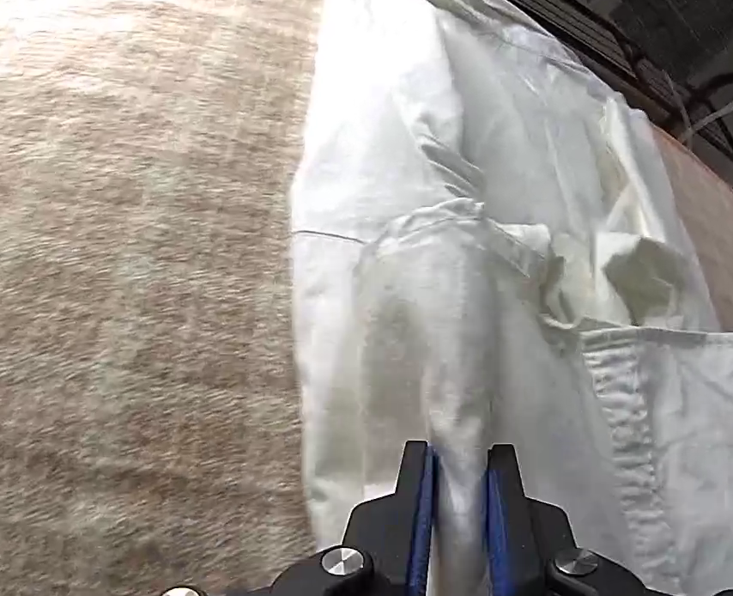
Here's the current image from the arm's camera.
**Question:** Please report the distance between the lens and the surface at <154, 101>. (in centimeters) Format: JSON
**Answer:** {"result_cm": 19.9}

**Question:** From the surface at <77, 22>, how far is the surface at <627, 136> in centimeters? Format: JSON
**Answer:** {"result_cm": 34.7}

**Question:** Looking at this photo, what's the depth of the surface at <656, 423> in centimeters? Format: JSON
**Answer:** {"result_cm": 18.8}

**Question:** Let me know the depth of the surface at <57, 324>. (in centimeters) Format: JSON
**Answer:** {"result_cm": 14.5}

